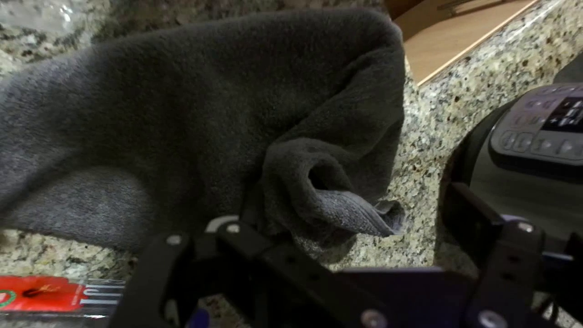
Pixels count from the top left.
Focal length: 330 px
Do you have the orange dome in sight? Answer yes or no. No
Point to a speckled beige-and-grey stone counter. (428,137)
Which has the larger distance to the camera, the spot at (48,278) or the spot at (2,99)? spot at (48,278)
please estimate depth for the red label
I need it in centimeters. A rough figure will do. Digits only. 27
